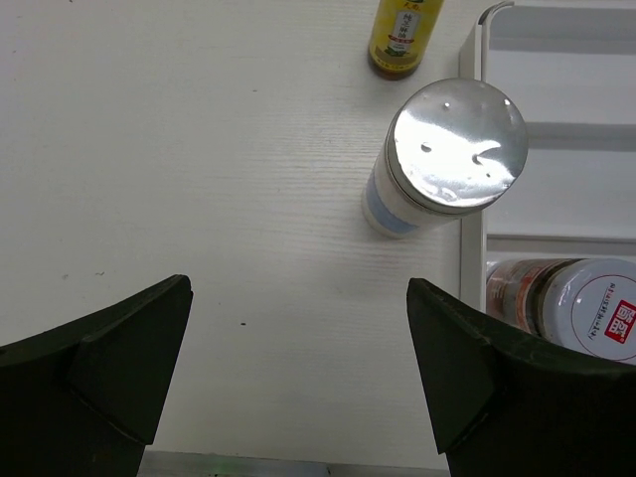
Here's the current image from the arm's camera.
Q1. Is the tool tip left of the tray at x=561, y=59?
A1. Yes.

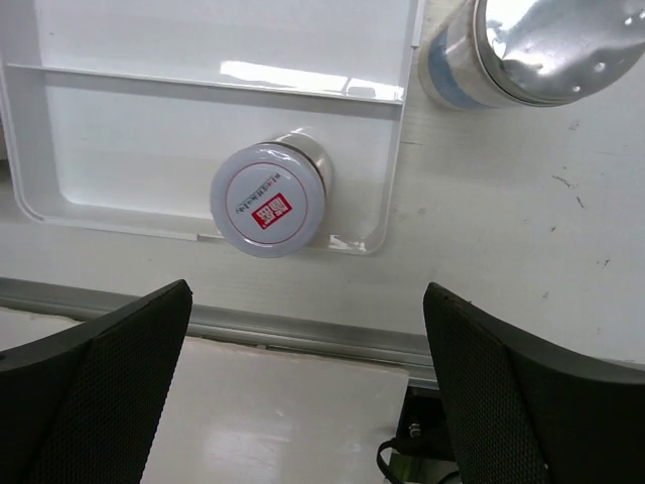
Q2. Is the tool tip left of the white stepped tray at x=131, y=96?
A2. No.

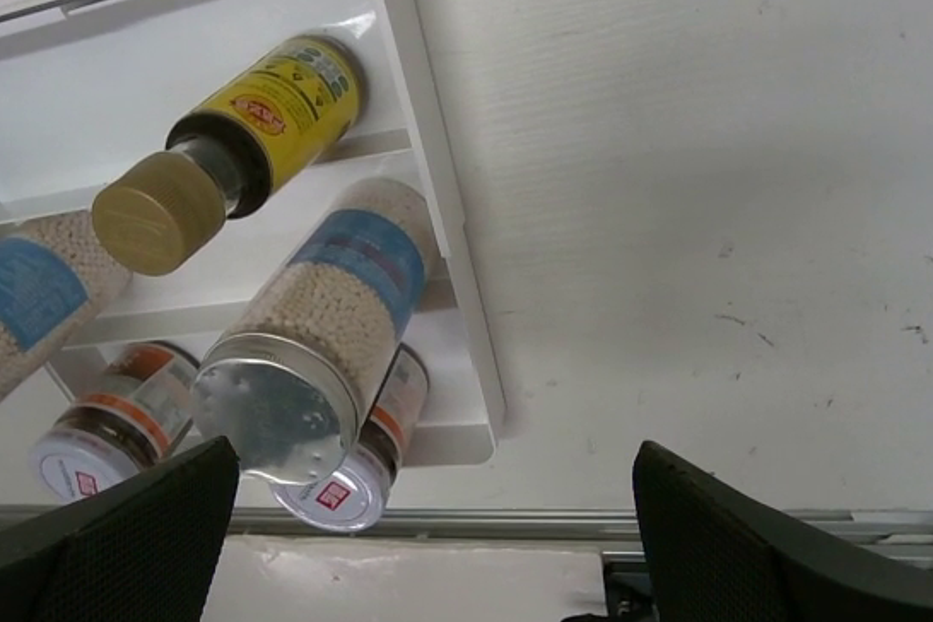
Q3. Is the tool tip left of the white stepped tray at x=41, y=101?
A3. No.

